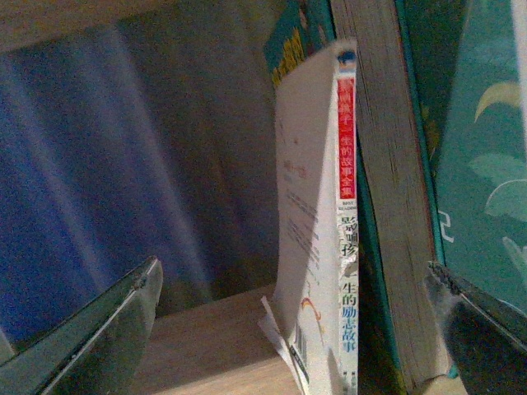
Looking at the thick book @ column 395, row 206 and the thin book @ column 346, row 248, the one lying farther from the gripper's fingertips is the thick book.
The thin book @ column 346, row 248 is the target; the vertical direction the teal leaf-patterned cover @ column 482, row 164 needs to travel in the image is down.
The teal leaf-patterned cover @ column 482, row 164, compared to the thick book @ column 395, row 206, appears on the right side in the image.
